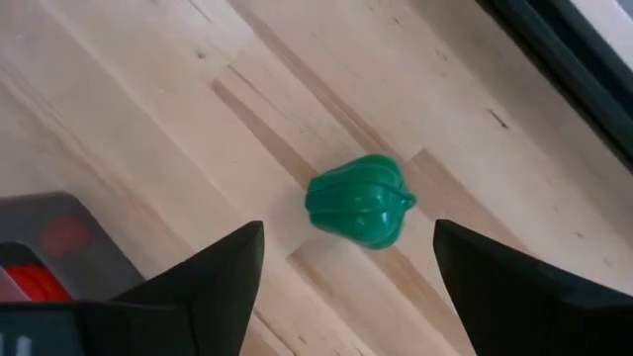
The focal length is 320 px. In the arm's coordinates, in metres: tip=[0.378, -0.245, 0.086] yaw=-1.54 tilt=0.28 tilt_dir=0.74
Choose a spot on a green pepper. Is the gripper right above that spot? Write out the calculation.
Green pepper: at (359, 198)
Spot straight below the gripper: (363, 203)
Error right in the picture ≈ -0.002 m
Error up in the picture ≈ 0.003 m
Picture right, in the arm's axes = (cos(yaw), sin(yaw)) = (cos(-1.54), sin(-1.54)) = (0.031, -1.000)
Picture up, in the arm's axes = (-sin(yaw), cos(yaw)) = (1.000, 0.031)
Move = error right × picture right + error up × picture up = -0.002 × (0.031, -1.000) + 0.003 × (1.000, 0.031) = (0.003, 0.002) m
Target = tip + move = (0.378, -0.245) + (0.003, 0.002) = (0.381, -0.243) m
Length of the move = √(0.003² + 0.002²) = 0.004 m
Lined up (within 0.02 m)? 0.004 < 0.02, so yes
